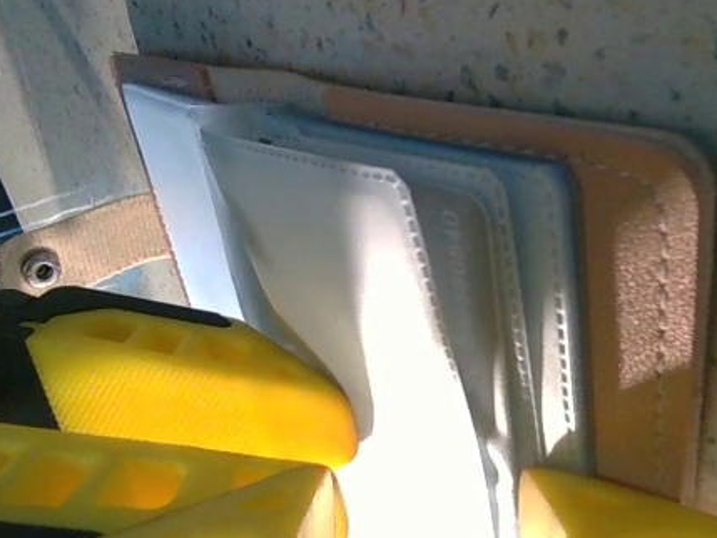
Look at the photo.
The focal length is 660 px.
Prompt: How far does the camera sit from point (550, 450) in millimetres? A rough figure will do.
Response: 85 millimeters.

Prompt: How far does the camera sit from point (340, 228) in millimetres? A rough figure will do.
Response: 104 millimeters.

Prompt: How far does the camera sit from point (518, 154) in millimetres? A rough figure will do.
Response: 75 millimeters.

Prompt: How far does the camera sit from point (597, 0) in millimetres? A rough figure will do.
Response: 61 millimeters.

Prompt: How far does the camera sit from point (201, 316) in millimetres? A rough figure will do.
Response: 146 millimeters.

